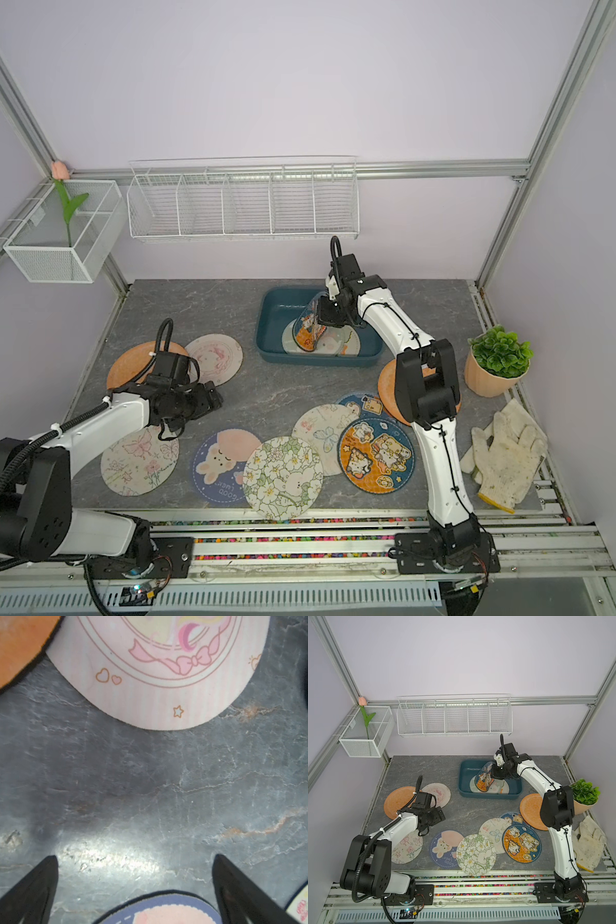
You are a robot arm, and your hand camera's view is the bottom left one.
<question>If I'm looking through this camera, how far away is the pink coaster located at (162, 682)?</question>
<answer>approx. 0.119 m</answer>
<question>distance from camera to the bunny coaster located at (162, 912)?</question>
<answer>approx. 0.147 m</answer>
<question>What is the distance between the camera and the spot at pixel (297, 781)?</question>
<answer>approx. 0.197 m</answer>
